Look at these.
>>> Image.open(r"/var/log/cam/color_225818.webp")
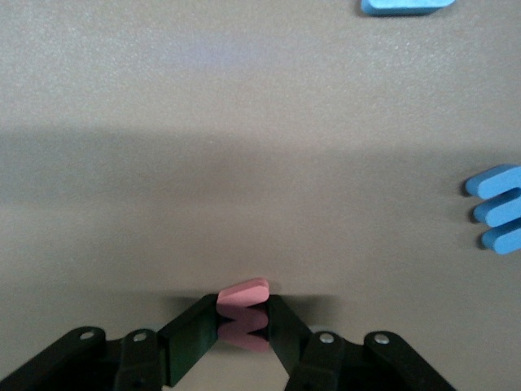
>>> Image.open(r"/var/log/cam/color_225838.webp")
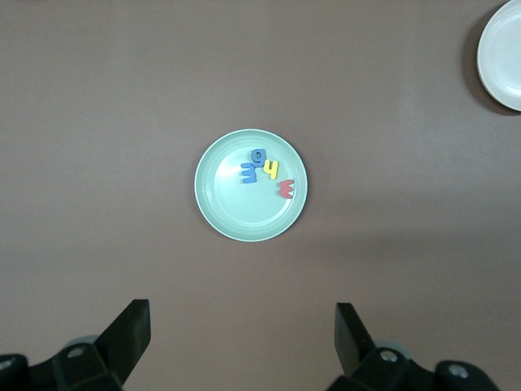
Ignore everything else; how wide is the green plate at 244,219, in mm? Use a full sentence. The width of the green plate at 244,219 is 199mm.
